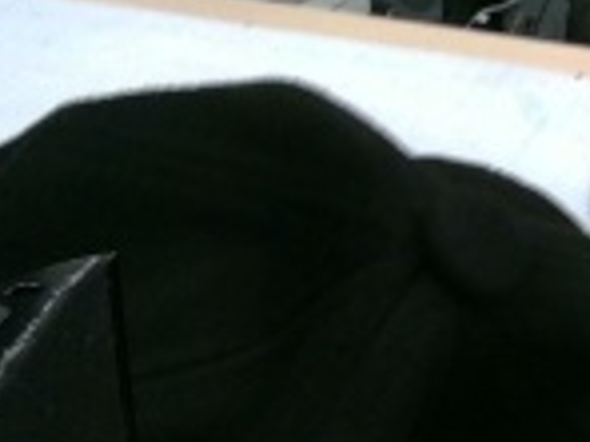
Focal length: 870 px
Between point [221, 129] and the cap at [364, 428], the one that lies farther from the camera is point [221, 129].
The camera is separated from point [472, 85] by 43.2cm.
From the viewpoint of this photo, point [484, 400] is 14.8cm away.
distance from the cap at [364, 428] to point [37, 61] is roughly 42.5cm
